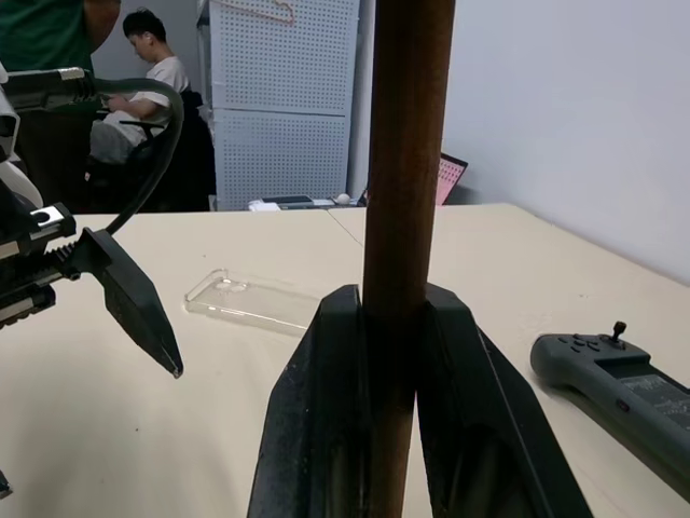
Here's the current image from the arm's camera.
* **measured depth of the spot at pixel (584, 360):** 32 centimetres
* **distance camera to the spot at pixel (540, 228):** 74 centimetres
* **farther item, the spot at pixel (175, 458) vs the spot at pixel (414, 188):** the spot at pixel (175, 458)
* **more remote of the spot at pixel (84, 484) and the spot at pixel (382, 437):** the spot at pixel (84, 484)
* **the spot at pixel (142, 437) range from camera:** 26 centimetres
* **the spot at pixel (84, 484) ↔ the spot at pixel (414, 188) distance:** 26 centimetres
